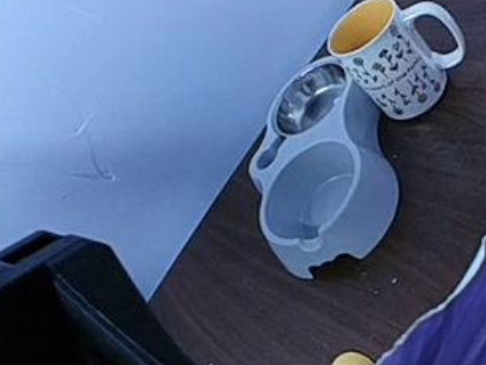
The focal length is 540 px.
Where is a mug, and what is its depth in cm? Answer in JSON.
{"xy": [388, 58], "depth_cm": 54.0}
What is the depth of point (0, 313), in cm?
12.3
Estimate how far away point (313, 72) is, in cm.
70.2
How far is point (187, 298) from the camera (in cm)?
69.1
